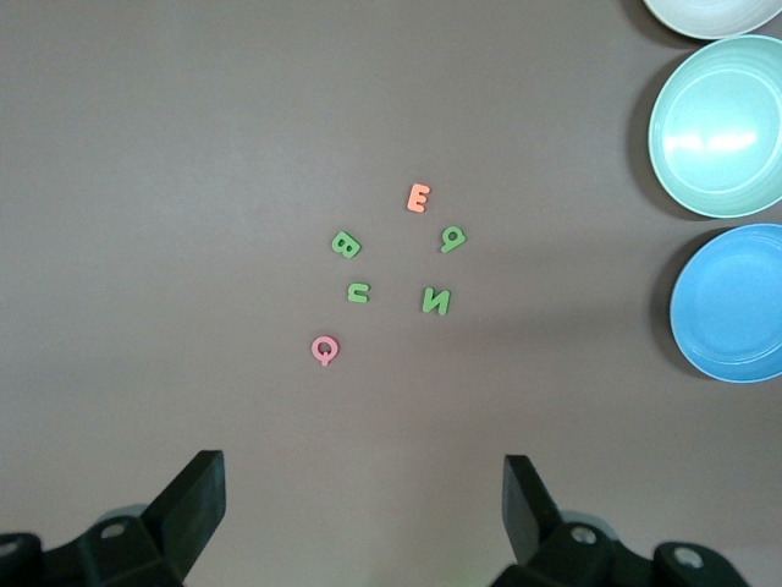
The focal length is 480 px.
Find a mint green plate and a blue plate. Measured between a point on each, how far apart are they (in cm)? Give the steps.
Mint green plate: pixel (715, 125), depth ≈ 55.2 cm
Blue plate: pixel (726, 302), depth ≈ 58.8 cm
Difference in the image plane ≈ 21.2 cm
Depth difference = 58.8 - 55.2 = 3.6 cm
Total distance = sqrt(difference in the image plane^2 + depth difference^2) = sqrt(21.2^2 + 3.6^2) = 21.5 cm
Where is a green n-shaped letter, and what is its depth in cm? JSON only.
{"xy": [433, 300], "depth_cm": 59.6}
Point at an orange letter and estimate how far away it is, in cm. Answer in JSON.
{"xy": [419, 190], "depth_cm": 56.9}
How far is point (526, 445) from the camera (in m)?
0.632
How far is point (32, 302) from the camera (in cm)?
60.6
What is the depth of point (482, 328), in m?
0.604
